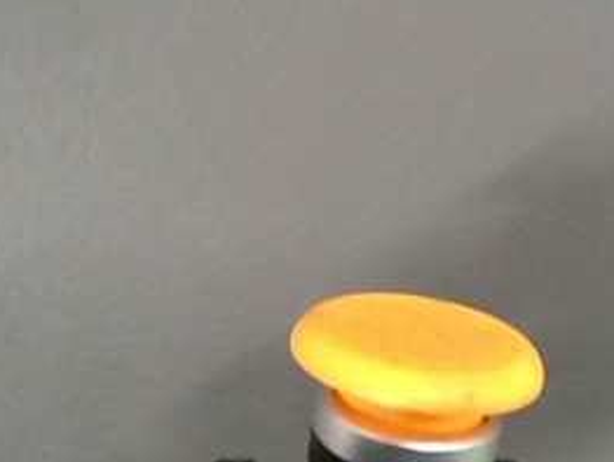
Depth-wise, of the spot at (256, 123) and the yellow-orange cap at (413, 399), the nearer is the yellow-orange cap at (413, 399).
The segment joining the spot at (437, 83) and the yellow-orange cap at (413, 399) has a length of 9.9 centimeters.
The camera's distance to the spot at (167, 200) comes out to 21.8 centimeters.
The distance from the spot at (167, 200) to the spot at (251, 416) is 5.8 centimeters.
The segment joining the spot at (59, 52) and the spot at (420, 233) has a length of 9.3 centimeters.
Measured point to point, the spot at (256, 123) and the spot at (116, 259) are 4.7 centimeters apart.
The spot at (59, 52) has a depth from the camera of 21.1 centimeters.
